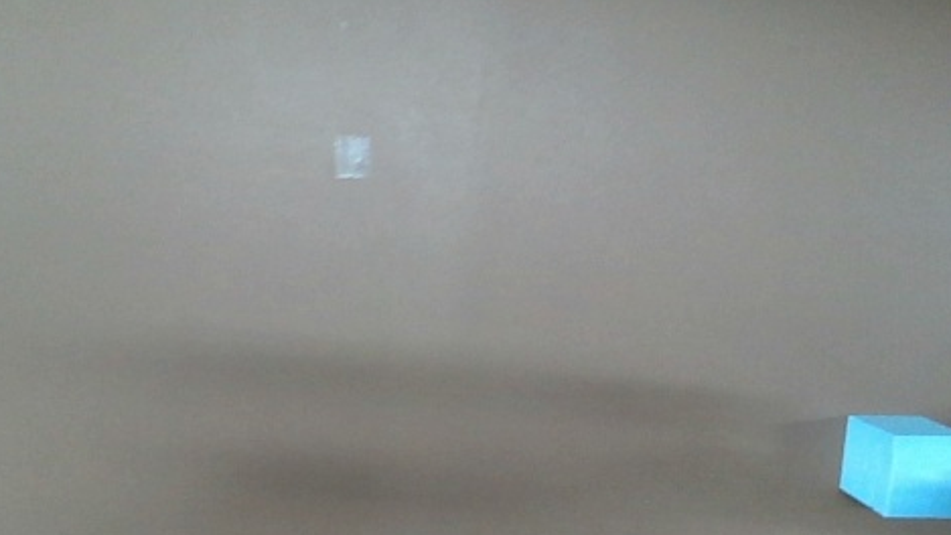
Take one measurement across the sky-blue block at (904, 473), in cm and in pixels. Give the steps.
True size ~ 7.7 cm
Endpoints: (899, 517), (912, 417)
Apparent size = sqrt((912 - 899)**2 + (517 - 417)**2) = 101 px
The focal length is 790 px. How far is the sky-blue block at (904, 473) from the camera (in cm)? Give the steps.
Depth = focal length * true size / apparent size = 790 * 7.7 / 101 = 60.2 cm
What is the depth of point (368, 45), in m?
0.568
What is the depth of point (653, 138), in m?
0.578
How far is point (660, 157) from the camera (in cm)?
58.0
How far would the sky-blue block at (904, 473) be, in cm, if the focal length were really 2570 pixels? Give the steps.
Depth = focal length * true size / apparent size = 2570 * 7.7 / 101 = 195.9 cm
